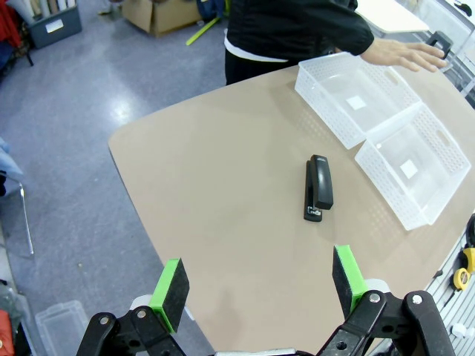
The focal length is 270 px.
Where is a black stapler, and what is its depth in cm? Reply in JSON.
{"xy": [319, 189], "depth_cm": 42.5}
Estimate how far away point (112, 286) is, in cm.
113.6
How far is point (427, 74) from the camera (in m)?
0.779
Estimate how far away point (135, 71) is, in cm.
178.5
